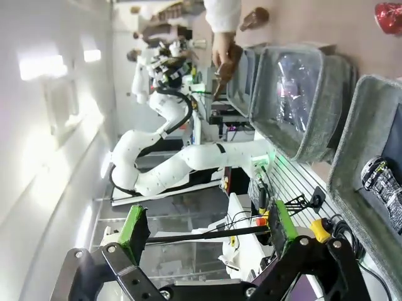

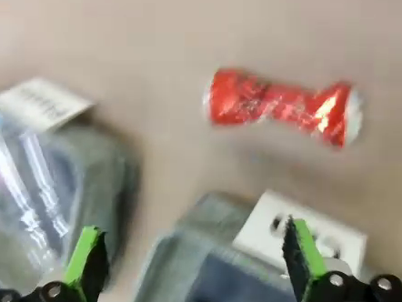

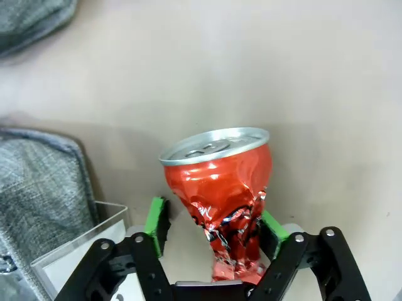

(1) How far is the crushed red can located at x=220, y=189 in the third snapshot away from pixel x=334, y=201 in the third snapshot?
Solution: 0.3 ft
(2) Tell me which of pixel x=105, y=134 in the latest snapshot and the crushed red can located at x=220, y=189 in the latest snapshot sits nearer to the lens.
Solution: the crushed red can located at x=220, y=189 in the latest snapshot
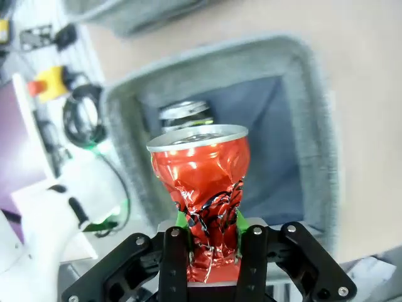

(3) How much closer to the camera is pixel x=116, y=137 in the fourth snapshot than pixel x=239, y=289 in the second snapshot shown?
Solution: 0.3 ft
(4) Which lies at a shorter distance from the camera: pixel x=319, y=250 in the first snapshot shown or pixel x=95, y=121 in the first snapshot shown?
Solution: pixel x=319, y=250 in the first snapshot shown
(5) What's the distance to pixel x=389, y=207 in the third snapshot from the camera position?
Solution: 0.4 ft
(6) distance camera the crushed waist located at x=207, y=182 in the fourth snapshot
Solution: 0.3 ft
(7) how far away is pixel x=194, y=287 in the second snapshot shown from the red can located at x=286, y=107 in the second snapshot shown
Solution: 0.8 ft
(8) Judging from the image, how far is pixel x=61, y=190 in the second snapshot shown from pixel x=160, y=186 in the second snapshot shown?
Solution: 0.5 ft
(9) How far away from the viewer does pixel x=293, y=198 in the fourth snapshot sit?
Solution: 1.0 ft
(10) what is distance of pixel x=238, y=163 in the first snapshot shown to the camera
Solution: 3.3 ft
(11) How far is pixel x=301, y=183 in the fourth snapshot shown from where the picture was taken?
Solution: 0.9 ft
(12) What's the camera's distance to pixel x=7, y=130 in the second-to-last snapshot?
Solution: 0.5 ft
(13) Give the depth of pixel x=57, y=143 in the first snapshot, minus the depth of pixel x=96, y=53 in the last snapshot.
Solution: 7.7 ft
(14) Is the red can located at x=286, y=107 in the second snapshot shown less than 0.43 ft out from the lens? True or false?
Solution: false
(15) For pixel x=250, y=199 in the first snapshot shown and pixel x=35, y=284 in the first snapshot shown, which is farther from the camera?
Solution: pixel x=35, y=284 in the first snapshot shown
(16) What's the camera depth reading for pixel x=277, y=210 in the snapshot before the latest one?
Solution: 0.5 ft
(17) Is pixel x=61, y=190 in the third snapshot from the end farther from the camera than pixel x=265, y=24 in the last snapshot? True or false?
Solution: true
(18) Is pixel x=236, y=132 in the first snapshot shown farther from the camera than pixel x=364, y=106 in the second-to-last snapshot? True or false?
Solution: true
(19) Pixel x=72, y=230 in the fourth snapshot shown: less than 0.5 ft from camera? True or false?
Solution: false
